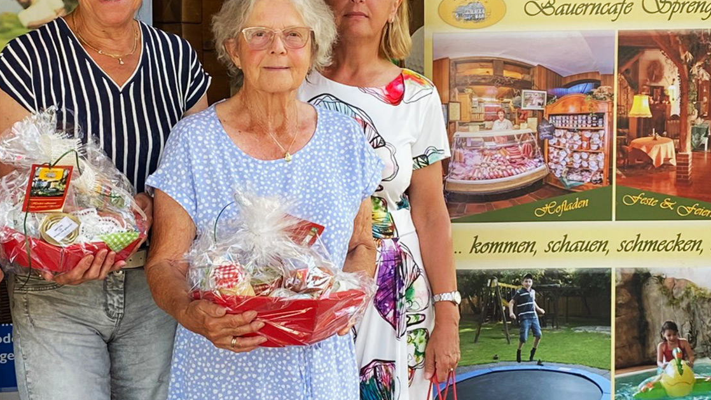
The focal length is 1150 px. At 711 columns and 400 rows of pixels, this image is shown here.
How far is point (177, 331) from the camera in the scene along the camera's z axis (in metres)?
2.47

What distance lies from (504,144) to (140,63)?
117 cm

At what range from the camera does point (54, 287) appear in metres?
2.45

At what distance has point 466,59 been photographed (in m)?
3.29

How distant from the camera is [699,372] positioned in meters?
3.42

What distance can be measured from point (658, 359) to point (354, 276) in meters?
1.44

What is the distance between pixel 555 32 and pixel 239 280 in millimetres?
1522

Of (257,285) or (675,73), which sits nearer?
(257,285)

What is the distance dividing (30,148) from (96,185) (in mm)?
158

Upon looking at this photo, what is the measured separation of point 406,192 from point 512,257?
0.56 meters

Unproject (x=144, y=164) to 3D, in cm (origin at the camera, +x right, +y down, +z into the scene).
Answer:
(-47, -8, 257)

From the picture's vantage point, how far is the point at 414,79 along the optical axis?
9.60ft

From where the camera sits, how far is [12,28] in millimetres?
3745

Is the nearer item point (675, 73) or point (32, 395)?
point (32, 395)

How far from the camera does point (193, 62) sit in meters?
2.73

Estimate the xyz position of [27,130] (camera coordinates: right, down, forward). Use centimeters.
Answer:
(-68, -14, 234)

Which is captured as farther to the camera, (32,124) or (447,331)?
(447,331)

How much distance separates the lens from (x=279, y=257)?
219 centimetres

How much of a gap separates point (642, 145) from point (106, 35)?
160cm

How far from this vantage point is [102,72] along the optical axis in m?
2.55

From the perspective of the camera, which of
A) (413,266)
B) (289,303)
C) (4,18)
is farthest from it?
(4,18)

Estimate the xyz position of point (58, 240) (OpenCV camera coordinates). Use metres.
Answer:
(-0.58, 0.08, 2.23)

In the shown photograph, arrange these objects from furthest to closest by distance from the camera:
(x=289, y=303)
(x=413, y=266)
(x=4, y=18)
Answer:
(x=4, y=18) → (x=413, y=266) → (x=289, y=303)
